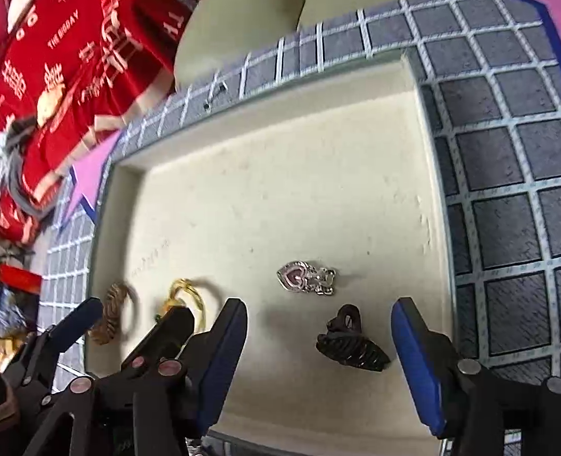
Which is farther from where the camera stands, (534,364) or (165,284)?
(165,284)

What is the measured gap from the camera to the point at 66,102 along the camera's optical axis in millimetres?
1011

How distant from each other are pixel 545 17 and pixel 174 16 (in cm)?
69.5

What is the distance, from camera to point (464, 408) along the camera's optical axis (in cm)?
5.9

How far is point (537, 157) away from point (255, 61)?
243 mm

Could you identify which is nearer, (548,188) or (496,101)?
(548,188)

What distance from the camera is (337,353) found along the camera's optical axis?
0.139 metres

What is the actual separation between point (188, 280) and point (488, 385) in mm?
202

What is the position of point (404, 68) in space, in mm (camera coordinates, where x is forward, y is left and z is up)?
(156, -68, 92)

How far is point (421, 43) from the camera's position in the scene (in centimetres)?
18.3

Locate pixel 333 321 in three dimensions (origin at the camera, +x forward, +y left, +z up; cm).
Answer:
(14.9, -2.5, -4.5)

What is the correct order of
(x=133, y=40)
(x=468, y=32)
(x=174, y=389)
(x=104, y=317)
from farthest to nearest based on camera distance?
(x=133, y=40) > (x=104, y=317) > (x=468, y=32) > (x=174, y=389)

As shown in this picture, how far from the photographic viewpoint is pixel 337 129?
0.195m

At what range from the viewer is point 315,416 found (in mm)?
151

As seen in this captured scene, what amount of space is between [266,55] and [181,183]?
137 mm

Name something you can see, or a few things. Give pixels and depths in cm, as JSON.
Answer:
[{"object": "black clip", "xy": [352, 346], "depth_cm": 13.6}, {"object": "silver charm", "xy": [308, 279], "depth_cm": 16.8}]

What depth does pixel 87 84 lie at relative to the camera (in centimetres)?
85.5

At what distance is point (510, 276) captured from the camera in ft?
0.403
